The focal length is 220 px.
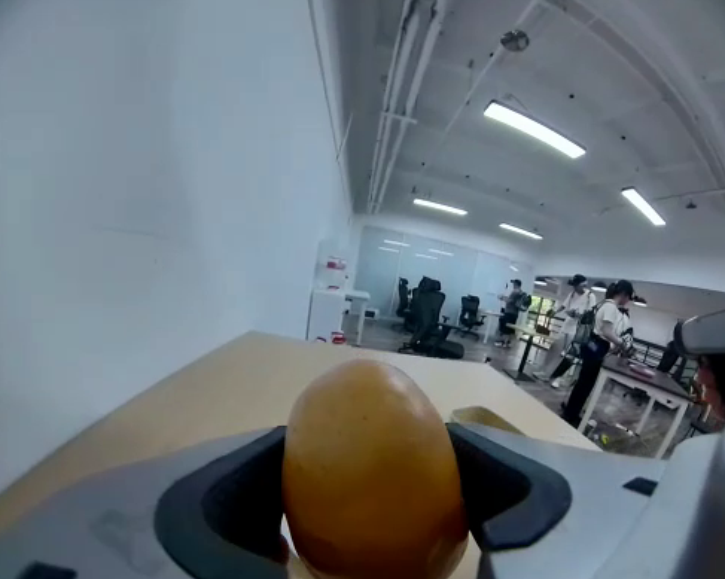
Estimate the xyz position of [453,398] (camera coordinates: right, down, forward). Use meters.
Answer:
(0.240, 0.282, 0.521)

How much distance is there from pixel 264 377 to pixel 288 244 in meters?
0.81

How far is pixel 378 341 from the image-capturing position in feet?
11.17

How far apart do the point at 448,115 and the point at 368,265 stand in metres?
3.16

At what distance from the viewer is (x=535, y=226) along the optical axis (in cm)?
455.2

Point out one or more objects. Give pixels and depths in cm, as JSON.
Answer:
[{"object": "food", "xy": [372, 481], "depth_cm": 6.4}]

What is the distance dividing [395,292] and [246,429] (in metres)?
4.74

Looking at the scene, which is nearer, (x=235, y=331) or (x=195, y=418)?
(x=195, y=418)

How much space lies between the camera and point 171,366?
394 millimetres

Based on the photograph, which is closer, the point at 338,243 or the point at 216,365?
the point at 216,365

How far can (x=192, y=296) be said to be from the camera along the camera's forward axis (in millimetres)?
465

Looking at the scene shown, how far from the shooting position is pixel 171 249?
0.38m

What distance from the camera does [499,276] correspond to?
4.75 meters

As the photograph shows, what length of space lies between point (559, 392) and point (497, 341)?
7.418 ft

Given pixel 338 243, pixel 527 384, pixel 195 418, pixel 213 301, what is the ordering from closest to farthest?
pixel 195 418 < pixel 213 301 < pixel 338 243 < pixel 527 384

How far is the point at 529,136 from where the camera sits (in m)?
2.46

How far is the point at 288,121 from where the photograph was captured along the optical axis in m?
0.79

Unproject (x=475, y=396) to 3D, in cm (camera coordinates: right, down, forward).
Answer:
(31.5, 29.2, 53.7)
